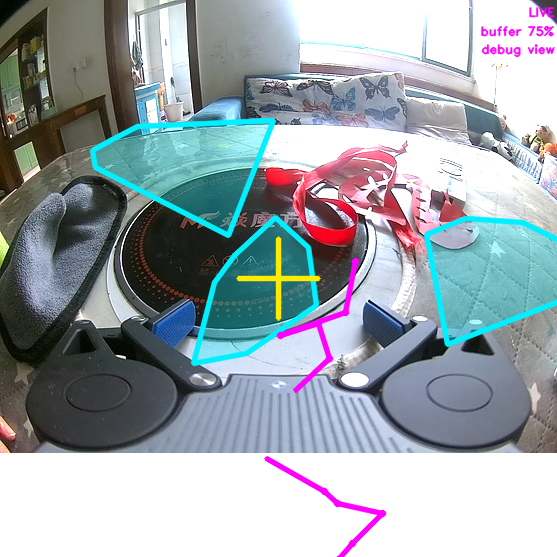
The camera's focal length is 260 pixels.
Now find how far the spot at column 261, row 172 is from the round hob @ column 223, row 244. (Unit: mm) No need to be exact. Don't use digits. One hundred forty-one millimetres
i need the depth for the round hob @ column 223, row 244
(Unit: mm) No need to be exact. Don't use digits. Two hundred nineteen millimetres
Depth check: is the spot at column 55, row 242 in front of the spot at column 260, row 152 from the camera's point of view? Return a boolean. True
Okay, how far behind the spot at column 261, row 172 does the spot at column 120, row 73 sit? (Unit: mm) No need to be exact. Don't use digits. One thousand three hundred forty-six millimetres
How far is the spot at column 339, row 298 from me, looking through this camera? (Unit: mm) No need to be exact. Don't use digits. One hundred seventy-three millimetres
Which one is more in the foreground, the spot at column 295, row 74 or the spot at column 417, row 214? The spot at column 417, row 214
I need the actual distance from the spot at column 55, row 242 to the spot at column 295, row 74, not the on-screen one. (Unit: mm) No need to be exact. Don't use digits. Two thousand twelve millimetres
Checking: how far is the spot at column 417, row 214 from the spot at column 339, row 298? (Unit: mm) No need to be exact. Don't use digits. One hundred thirty-nine millimetres
